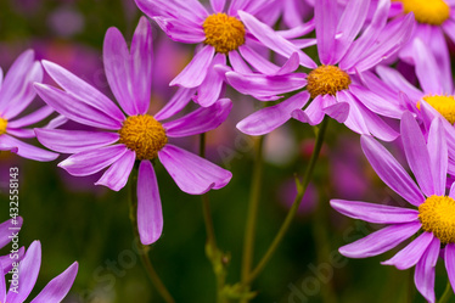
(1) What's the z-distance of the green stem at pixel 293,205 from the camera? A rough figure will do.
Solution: 25cm
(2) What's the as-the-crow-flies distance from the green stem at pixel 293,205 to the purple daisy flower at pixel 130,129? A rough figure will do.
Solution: 4cm
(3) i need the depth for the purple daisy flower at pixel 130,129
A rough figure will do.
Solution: 25cm
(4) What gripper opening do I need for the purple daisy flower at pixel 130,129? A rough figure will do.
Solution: 4cm
